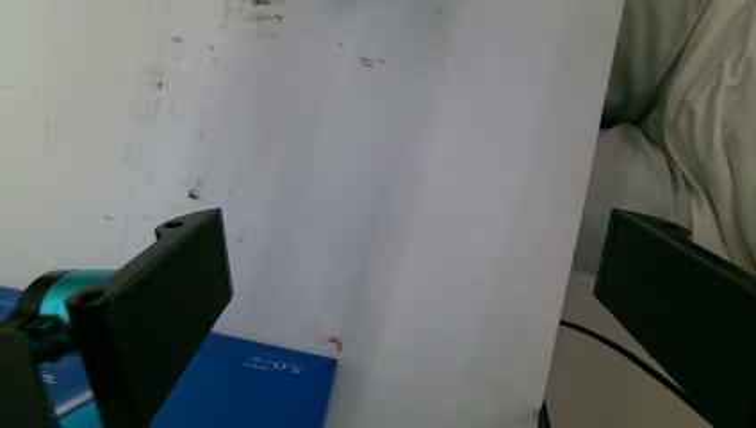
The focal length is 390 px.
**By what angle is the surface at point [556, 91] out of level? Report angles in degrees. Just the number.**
0

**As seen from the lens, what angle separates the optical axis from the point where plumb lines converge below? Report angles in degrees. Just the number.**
1

